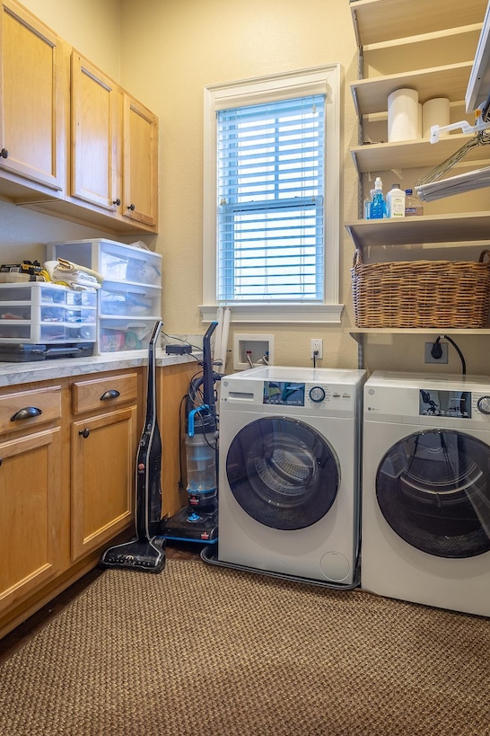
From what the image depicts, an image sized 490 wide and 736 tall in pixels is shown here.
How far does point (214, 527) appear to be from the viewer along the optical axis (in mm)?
2276

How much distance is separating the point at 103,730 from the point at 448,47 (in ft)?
10.1

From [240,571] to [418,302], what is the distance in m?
1.39

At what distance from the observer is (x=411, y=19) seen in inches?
83.7

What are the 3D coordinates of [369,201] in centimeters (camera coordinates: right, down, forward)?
(59, -80, 220)

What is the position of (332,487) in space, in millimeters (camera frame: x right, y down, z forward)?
(351, 476, 1881)

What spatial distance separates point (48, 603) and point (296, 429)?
3.86 feet

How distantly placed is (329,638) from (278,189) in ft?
7.30

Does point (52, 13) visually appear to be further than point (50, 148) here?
Yes

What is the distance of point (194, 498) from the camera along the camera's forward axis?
243cm

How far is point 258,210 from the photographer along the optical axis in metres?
2.73

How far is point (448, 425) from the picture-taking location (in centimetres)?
175

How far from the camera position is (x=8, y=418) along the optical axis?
1517 millimetres

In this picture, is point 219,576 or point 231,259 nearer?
point 219,576

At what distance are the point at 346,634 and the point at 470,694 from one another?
41 centimetres

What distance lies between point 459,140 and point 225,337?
152cm

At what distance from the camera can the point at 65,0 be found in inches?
98.8

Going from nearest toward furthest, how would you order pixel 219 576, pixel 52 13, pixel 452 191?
pixel 452 191 → pixel 219 576 → pixel 52 13

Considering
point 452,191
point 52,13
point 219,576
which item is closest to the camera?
point 452,191

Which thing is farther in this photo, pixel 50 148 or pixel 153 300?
pixel 153 300

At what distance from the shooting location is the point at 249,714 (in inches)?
52.6

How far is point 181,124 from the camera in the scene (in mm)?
2861

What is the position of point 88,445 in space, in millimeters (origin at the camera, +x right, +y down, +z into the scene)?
(-633, 310, 1922)
